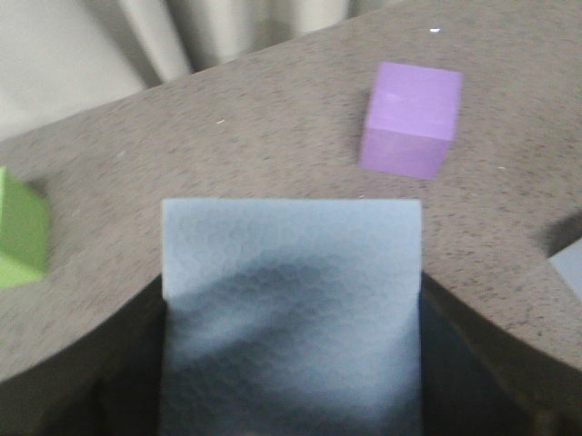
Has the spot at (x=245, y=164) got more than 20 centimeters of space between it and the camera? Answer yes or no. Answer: yes
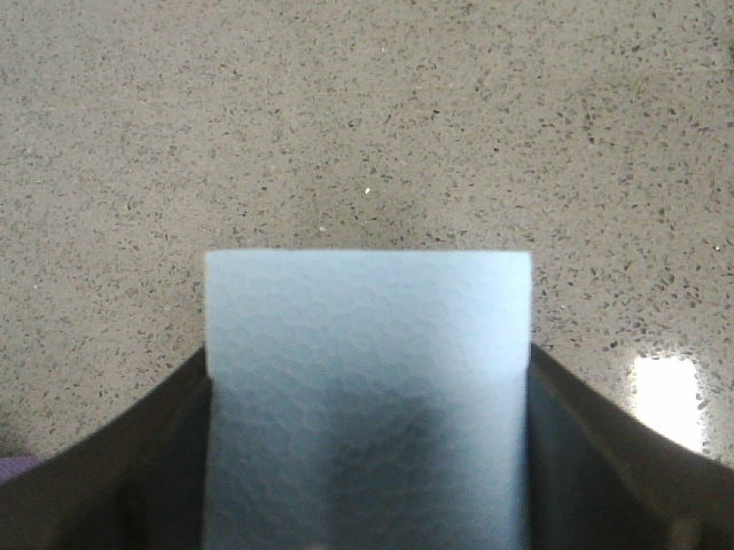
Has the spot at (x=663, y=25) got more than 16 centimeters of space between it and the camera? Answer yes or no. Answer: yes
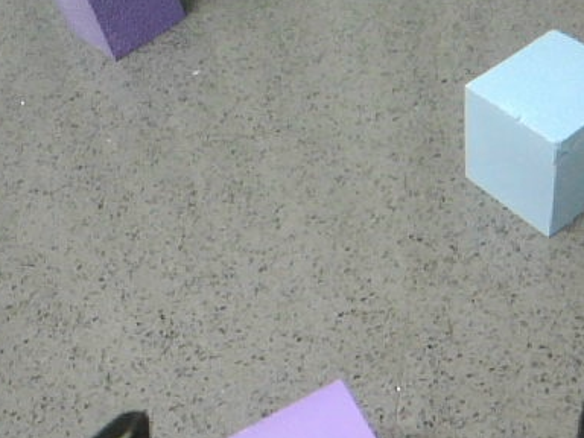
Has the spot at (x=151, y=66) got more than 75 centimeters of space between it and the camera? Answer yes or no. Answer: no
